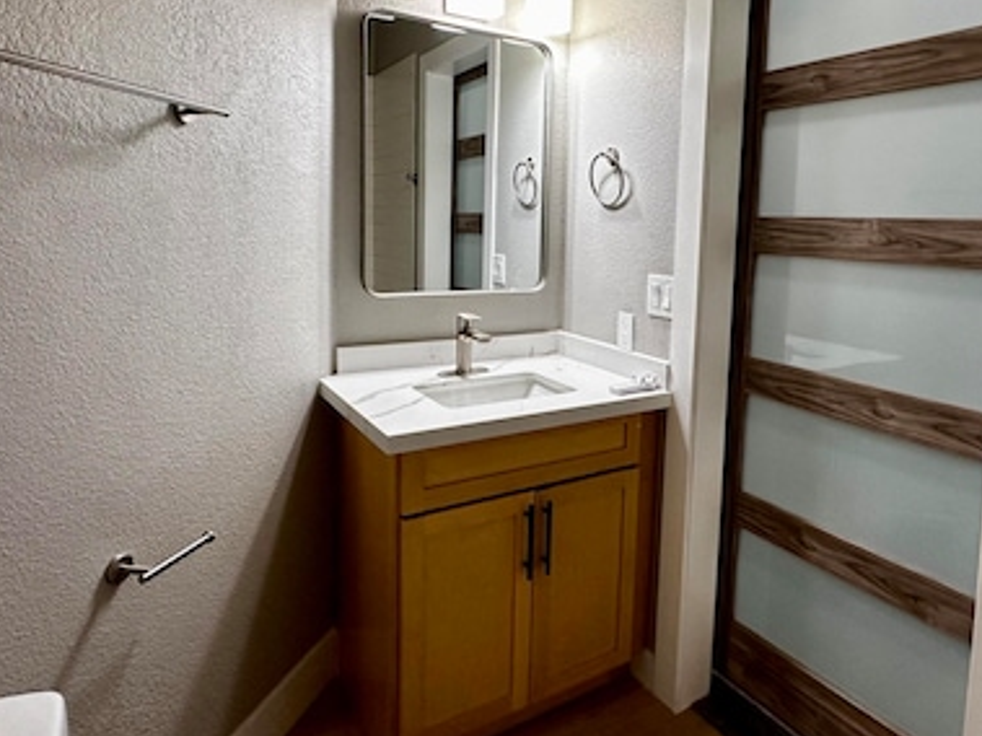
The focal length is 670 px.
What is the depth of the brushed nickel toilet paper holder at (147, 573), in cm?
117.8
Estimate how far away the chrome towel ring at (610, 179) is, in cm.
201.0
